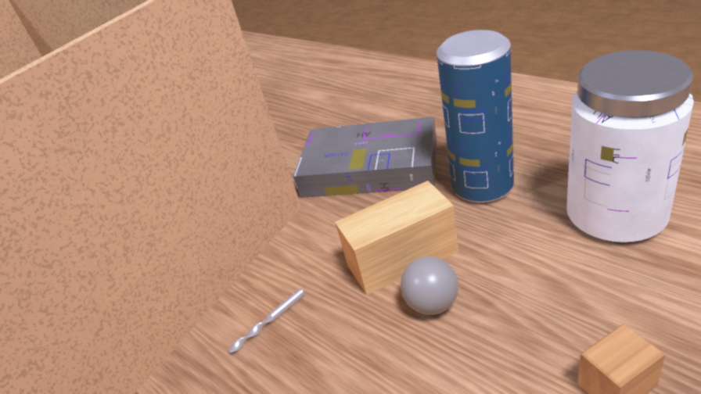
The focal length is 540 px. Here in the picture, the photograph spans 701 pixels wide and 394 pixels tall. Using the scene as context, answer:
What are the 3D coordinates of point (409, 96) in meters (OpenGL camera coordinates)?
(0.068, 0.117, -0.630)

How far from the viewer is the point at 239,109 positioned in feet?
1.366

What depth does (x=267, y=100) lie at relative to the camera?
698 mm

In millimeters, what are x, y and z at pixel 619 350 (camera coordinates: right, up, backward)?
(146, -84, -296)

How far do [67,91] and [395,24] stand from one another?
2384 mm

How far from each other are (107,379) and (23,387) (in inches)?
2.22

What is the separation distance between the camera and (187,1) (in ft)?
1.173

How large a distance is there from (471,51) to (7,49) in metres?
0.457

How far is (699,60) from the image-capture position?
69.54 inches

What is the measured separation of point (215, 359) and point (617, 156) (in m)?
0.306

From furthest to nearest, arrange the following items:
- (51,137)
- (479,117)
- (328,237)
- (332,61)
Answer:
1. (332,61)
2. (328,237)
3. (479,117)
4. (51,137)

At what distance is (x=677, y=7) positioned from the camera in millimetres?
2089

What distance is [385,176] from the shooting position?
487mm

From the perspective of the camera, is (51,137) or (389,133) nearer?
(51,137)

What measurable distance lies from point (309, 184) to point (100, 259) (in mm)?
211

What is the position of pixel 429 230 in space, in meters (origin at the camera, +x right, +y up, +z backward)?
(0.057, -0.024, -0.397)

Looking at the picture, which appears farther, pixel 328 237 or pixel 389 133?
pixel 389 133

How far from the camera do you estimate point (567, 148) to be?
49.4 cm

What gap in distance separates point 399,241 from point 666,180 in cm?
18.2

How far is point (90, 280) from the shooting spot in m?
0.335

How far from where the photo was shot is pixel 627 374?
0.934 feet

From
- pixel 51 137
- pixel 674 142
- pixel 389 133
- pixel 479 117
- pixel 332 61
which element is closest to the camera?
pixel 51 137

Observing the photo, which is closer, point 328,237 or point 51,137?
point 51,137
